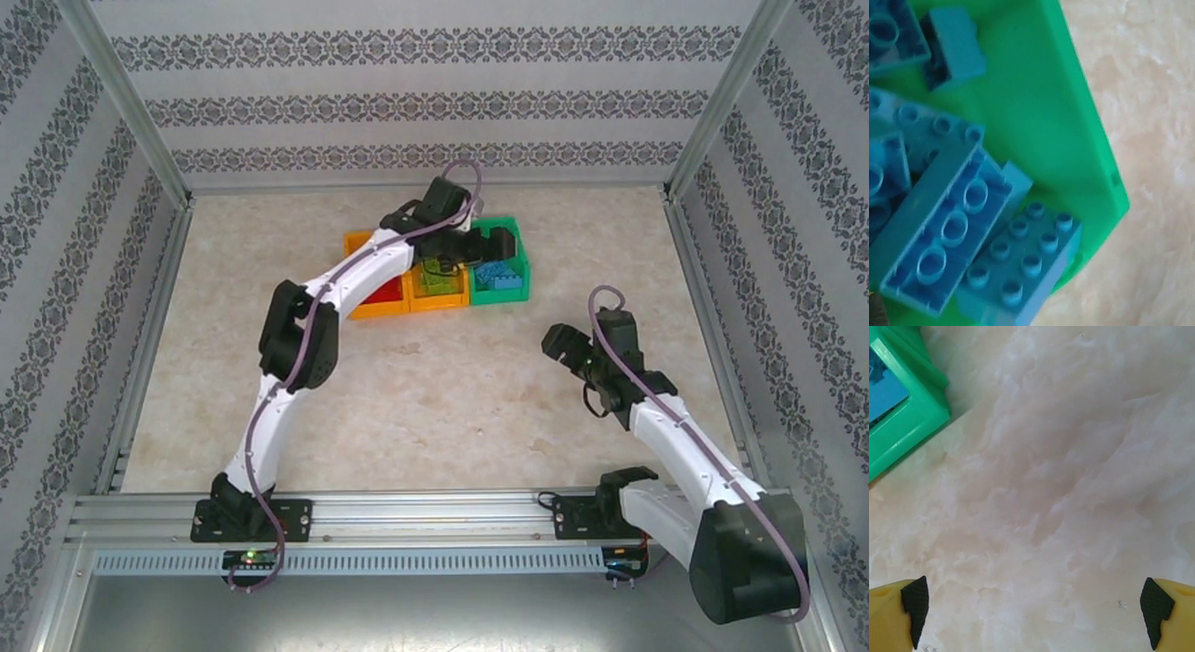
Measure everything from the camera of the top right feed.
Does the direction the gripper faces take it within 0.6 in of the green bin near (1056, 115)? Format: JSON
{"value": false}
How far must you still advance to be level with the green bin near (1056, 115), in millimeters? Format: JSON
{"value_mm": 96}
